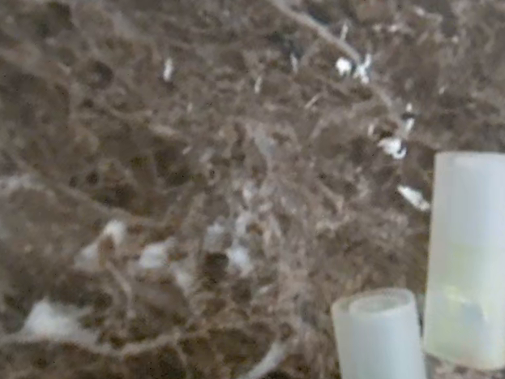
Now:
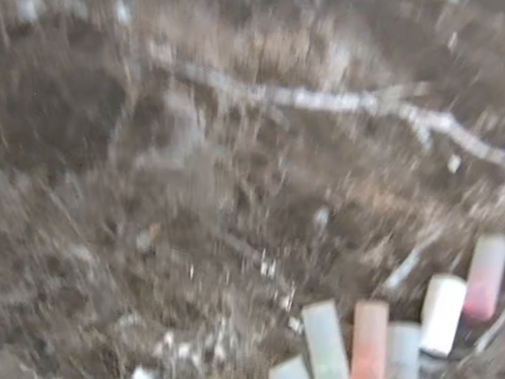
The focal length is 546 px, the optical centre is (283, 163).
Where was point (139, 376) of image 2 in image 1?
[42, 320]
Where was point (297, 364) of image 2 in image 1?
[414, 284]
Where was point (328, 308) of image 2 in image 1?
[493, 162]
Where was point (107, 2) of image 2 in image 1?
out of view
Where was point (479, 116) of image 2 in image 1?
out of view
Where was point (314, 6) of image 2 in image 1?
out of view
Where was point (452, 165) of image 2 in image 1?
out of view
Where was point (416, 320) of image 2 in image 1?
out of view
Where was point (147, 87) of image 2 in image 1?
out of view
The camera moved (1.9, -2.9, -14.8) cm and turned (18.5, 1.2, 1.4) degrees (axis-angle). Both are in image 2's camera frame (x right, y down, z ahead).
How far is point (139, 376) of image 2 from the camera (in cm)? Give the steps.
Same point in image 1: (42, 320)
Lens distortion: small, but non-square pixels can throw off triangulation
Depth by eye ~ 22.6 cm
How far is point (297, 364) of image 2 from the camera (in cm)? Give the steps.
Same point in image 1: (414, 284)
Lens distortion: small, but non-square pixels can throw off triangulation
Depth by eye ~ 24.2 cm
